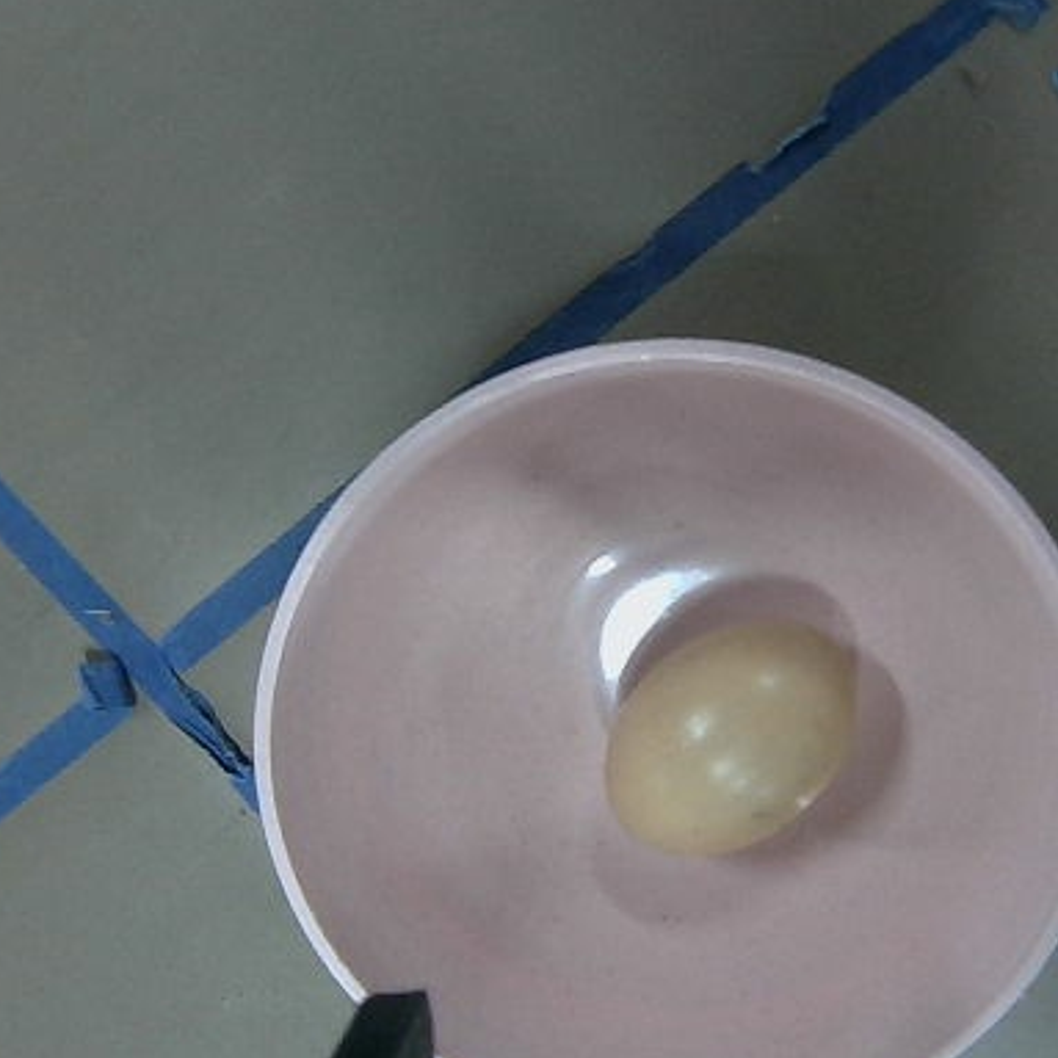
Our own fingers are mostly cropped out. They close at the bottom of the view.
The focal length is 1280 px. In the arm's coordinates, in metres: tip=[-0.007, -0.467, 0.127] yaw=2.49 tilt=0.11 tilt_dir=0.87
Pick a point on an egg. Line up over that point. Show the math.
Egg: at (736, 730)
Where the gripper would land: (780, 755)
Gap right in the picture ≈ -0.009 m
Gap up in the picture ≈ 0.005 m
Picture right, in the arm's axes = (cos(yaw), sin(yaw)) = (cos(2.49), sin(2.49)) = (-0.795, 0.606)
Picture up, in the arm's axes = (-sin(yaw), cos(yaw)) = (-0.606, -0.795)
Move = gap right × picture right + gap up × picture up = -0.009 × (-0.795, 0.606) + 0.005 × (-0.606, -0.795) = (0.004, -0.009) m
New position = tip + move = (-0.007, -0.467) + (0.004, -0.009) = (-0.003, -0.476) m
Length of the move = √(0.004² + (-0.009)²) = 0.010 m
Lined up already (within 0.02 m)? 0.010 < 0.02, so yes
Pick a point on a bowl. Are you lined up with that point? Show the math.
Bowl: at (606, 504)
Where the gripper would land: (780, 755)
Gap right in the picture ≈ -0.036 m
Gap up in the picture ≈ 0.046 m
Picture right, in the arm's axes = (cos(yaw), sin(yaw)) = (cos(2.49), sin(2.49)) = (-0.795, 0.606)
Picture up, in the arm's axes = (-sin(yaw), cos(yaw)) = (-0.606, -0.795)
Move = gap right × picture right + gap up × picture up = -0.036 × (-0.795, 0.606) + 0.046 × (-0.606, -0.795) = (0.001, -0.058) m
New position = tip + move = (-0.007, -0.467) + (0.001, -0.058) = (-0.006, -0.525) m
Length of the move = √(0.001² + (-0.058)²) = 0.058 m
Lined up (within 0.02 m)? 0.058 ≥ 0.02, so no
